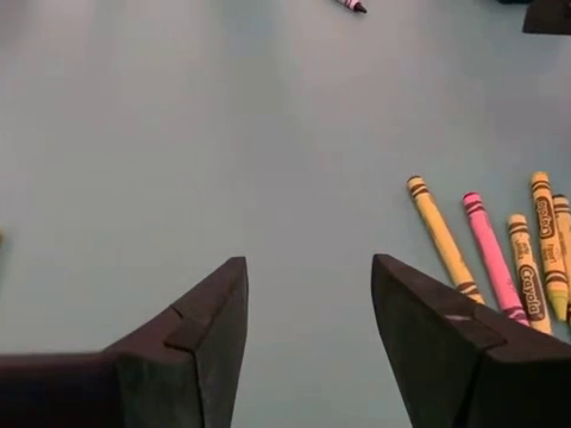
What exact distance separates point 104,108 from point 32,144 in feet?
0.158

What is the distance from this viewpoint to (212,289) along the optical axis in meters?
0.082

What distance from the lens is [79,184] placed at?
8.23 inches

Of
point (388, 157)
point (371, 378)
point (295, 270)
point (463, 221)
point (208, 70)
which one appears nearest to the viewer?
point (371, 378)

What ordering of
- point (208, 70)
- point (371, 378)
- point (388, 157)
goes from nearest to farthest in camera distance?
point (371, 378), point (388, 157), point (208, 70)

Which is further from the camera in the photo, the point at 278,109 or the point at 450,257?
the point at 278,109

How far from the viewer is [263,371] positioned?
0.527 ft

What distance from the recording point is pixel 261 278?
18.5cm

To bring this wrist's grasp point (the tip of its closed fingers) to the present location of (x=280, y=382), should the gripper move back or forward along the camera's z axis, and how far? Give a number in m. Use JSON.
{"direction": "forward", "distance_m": 0.049}

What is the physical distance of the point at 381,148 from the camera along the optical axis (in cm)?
24.3

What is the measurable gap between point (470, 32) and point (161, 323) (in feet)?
1.198

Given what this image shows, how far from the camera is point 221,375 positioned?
0.245 ft

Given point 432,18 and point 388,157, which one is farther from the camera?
point 432,18

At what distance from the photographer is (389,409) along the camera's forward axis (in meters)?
0.156

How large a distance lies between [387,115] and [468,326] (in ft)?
0.708

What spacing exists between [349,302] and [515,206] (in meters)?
0.119

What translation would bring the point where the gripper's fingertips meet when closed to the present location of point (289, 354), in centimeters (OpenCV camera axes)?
(-0.5, 4.3, 5.6)

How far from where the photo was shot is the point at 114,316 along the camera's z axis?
169 mm

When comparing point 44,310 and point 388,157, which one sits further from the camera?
point 388,157

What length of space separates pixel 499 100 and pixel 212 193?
0.712 ft

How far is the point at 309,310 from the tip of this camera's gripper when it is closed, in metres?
0.073

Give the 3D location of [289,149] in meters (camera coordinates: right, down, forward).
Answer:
(0.002, -0.040, 0.237)

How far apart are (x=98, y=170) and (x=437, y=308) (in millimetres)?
201

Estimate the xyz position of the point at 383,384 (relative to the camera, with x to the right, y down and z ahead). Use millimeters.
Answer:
(41, 71, 161)

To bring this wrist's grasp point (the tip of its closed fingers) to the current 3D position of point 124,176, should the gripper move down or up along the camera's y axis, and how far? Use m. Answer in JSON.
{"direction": "up", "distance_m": 0.039}

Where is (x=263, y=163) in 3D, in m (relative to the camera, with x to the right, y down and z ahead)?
(-0.013, -0.030, 0.228)

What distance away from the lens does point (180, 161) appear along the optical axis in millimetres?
224
